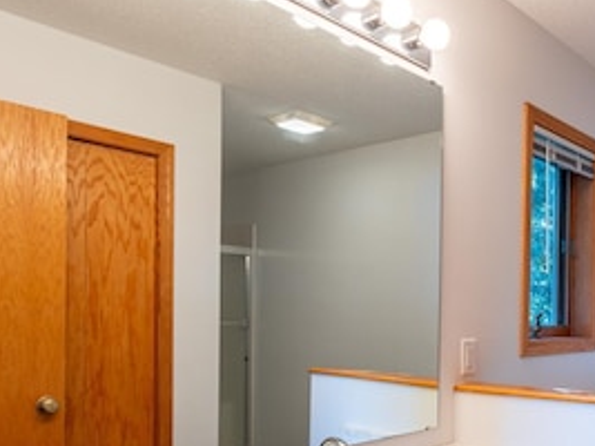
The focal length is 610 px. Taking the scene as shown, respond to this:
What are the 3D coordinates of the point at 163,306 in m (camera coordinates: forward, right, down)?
(1.35, -0.26, 0.18)

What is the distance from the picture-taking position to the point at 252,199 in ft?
4.96

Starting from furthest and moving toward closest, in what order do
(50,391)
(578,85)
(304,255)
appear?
1. (578,85)
2. (304,255)
3. (50,391)

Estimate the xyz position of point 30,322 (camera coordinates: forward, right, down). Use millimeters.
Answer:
(1224, -456, 188)

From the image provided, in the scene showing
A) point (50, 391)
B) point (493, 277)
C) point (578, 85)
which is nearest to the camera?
point (50, 391)

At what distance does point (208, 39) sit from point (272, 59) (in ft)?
0.58

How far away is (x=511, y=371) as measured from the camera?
2062 mm

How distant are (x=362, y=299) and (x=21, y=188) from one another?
33.2 inches

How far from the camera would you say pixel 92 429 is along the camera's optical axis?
1250 millimetres

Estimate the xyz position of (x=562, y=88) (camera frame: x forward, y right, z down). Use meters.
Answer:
(2.49, 1.10, -0.56)

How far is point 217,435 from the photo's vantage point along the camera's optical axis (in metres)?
1.38

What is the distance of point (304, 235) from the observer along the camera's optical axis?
1.60 m

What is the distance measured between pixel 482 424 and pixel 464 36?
127 centimetres

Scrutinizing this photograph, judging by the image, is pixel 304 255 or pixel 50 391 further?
pixel 304 255

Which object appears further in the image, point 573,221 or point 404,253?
point 573,221

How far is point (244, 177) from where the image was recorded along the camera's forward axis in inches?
59.1

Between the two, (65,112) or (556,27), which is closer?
(65,112)

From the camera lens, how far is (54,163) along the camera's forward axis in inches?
50.2

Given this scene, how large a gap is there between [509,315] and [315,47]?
3.58 feet

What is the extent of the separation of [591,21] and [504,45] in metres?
0.41

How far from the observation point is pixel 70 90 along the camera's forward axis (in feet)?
4.30

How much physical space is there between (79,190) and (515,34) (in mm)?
1679

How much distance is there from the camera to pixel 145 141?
139 centimetres
